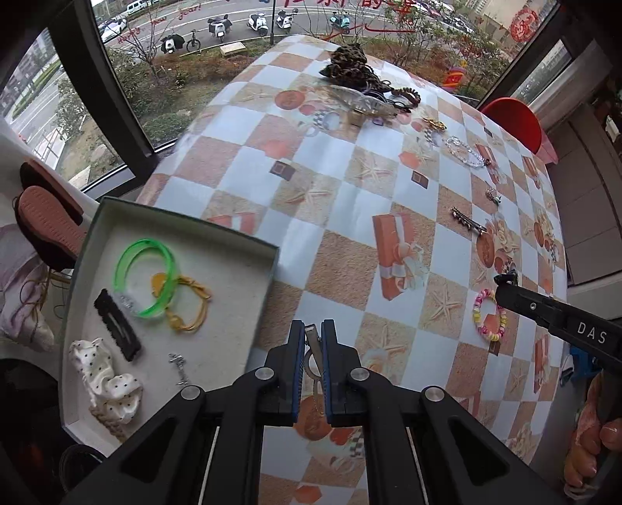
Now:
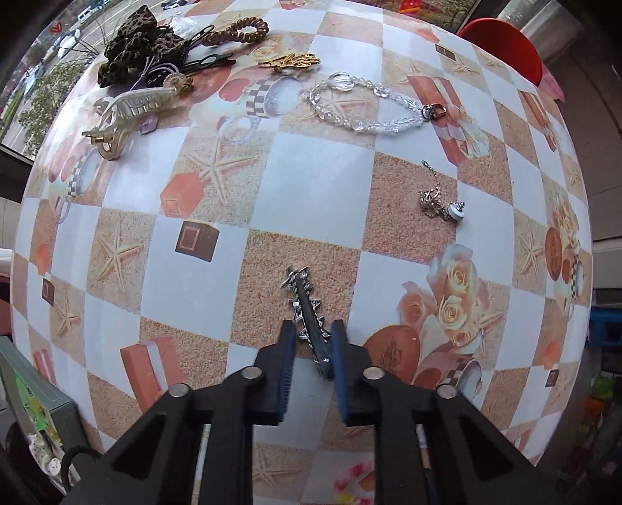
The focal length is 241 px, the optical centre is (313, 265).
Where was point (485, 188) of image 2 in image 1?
[506, 196]
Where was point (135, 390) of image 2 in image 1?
[378, 242]
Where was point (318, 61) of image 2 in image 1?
[445, 127]
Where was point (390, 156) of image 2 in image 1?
[475, 175]
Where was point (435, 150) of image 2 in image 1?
[488, 177]
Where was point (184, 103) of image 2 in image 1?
[394, 120]
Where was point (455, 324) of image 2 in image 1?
[503, 242]
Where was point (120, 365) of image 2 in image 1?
[370, 225]
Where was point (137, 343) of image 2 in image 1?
[388, 214]
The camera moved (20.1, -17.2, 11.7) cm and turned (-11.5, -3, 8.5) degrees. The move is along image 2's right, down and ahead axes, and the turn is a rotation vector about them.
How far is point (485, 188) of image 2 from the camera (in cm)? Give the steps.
Match in image 1: (506, 196)
Lens distortion: too large to triangulate
Depth ≈ 14.2 cm
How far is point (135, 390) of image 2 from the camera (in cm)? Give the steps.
Match in image 1: (378, 242)
Lens distortion: too large to triangulate
Depth ≈ 11.8 cm
